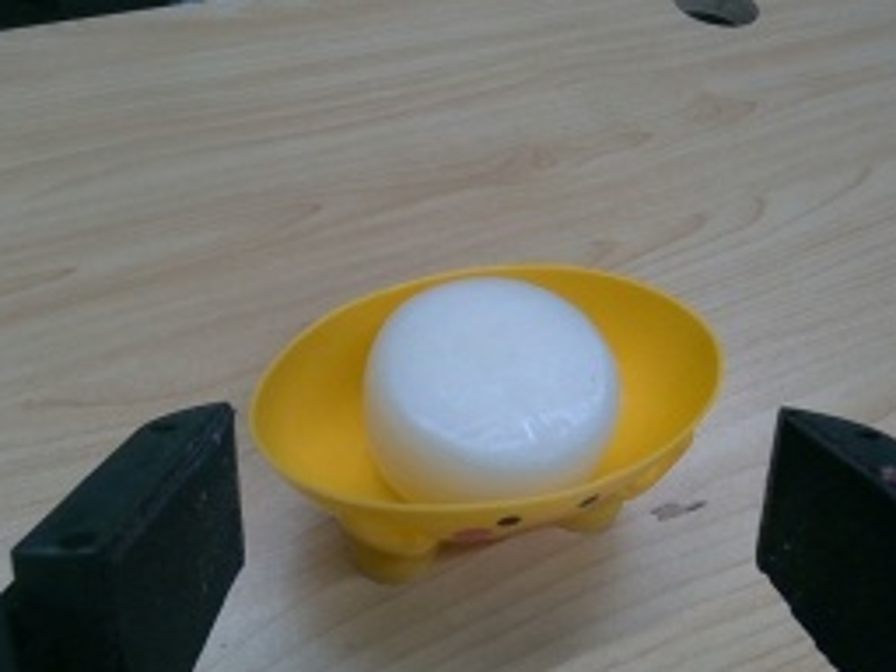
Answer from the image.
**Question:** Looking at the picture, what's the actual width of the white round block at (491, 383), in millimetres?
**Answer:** 63

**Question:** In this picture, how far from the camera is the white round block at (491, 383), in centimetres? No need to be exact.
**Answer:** 18

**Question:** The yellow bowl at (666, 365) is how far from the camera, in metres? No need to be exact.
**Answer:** 0.22

